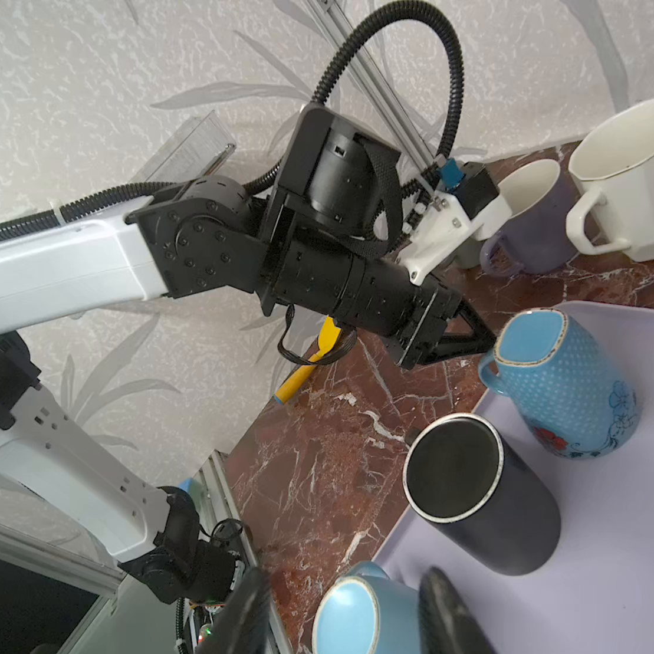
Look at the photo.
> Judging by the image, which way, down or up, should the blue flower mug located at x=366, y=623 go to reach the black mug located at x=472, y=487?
up
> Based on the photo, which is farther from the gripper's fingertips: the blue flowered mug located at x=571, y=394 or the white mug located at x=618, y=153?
the white mug
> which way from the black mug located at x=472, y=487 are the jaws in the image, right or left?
left
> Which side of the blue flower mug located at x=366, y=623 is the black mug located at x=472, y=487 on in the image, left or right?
right
